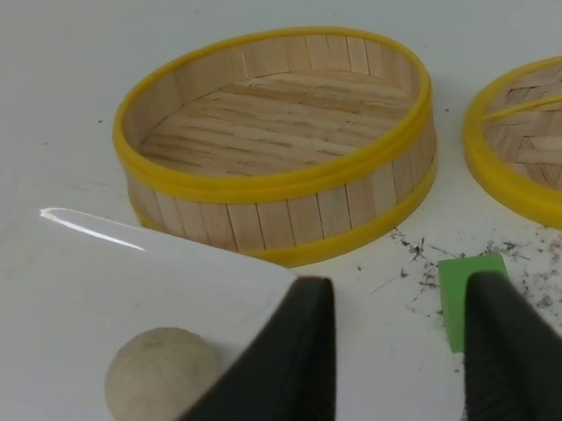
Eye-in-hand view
> Determine the physical width of the basket at pixel 274,131. Give it in cm. Format: JSON
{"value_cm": 19.8}
> I need to know which of the plate at pixel 2,345 and the basket at pixel 274,131 is farther from the camera. Format: JSON
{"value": "basket"}
